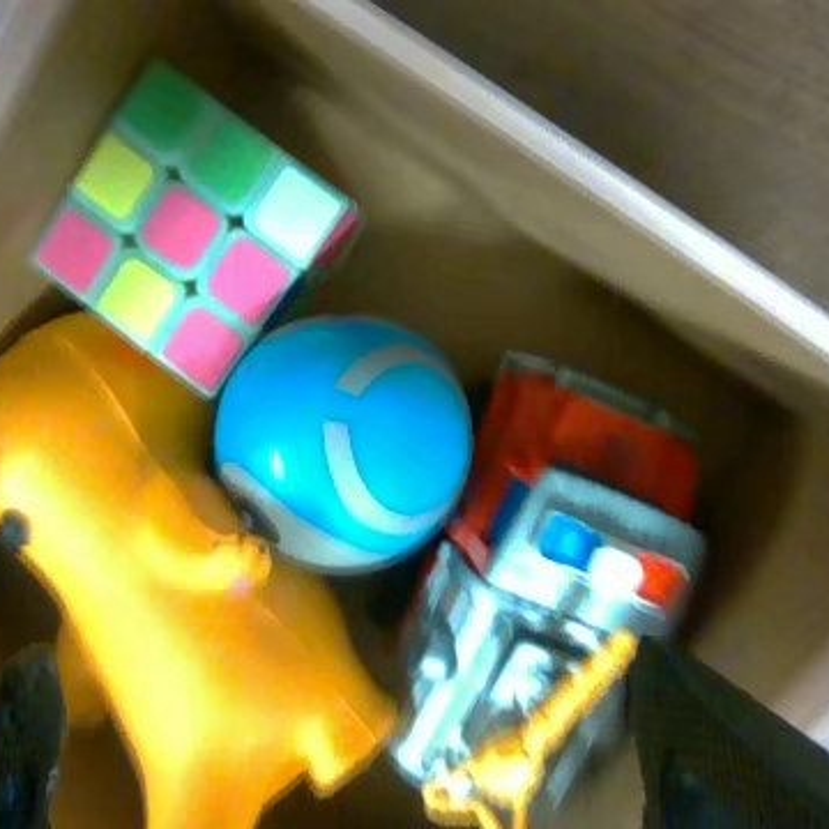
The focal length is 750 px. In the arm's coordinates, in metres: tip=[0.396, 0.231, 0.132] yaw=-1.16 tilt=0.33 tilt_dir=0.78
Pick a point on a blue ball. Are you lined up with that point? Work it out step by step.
Blue ball: pixel (341, 415)
Going straight down, the gripper lands at: (366, 538)
Gap right in the picture ≈ -0.005 m
Gap up in the picture ≈ 0.025 m
Picture right, in the arm's axes = (cos(yaw), sin(yaw)) = (cos(-1.16), sin(-1.16)) = (0.399, -0.917)
Picture up, in the arm's axes = (-sin(yaw), cos(yaw)) = (0.917, 0.399)
Move = gap right × picture right + gap up × picture up = -0.005 × (0.399, -0.917) + 0.025 × (0.917, 0.399) = (0.021, 0.015) m
New position = tip + move = (0.396, 0.231) + (0.021, 0.015) = (0.417, 0.246) m
Length of the move = √(0.021² + 0.015²) = 0.026 m
Lined up (within 0.02 m)? 0.026 ≥ 0.02, so no
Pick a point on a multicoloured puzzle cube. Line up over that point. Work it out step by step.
Multicoloured puzzle cube: pixel (199, 222)
Going straight down, the gripper lands at: (366, 538)
Gap right in the picture ≈ -0.040 m
Gap up in the picture ≈ 0.068 m
Picture right, in the arm's axes = (cos(yaw), sin(yaw)) = (cos(-1.16), sin(-1.16)) = (0.399, -0.917)
Picture up, in the arm's axes = (-sin(yaw), cos(yaw)) = (0.917, 0.399)
Move = gap right × picture right + gap up × picture up = -0.040 × (0.399, -0.917) + 0.068 × (0.917, 0.399) = (0.046, 0.064) m
New position = tip + move = (0.396, 0.231) + (0.046, 0.064) = (0.442, 0.295) m
Length of the move = √(0.046² + 0.064²) = 0.079 m
Already lined up (within 0.02 m)? 0.079 ≥ 0.02, so no
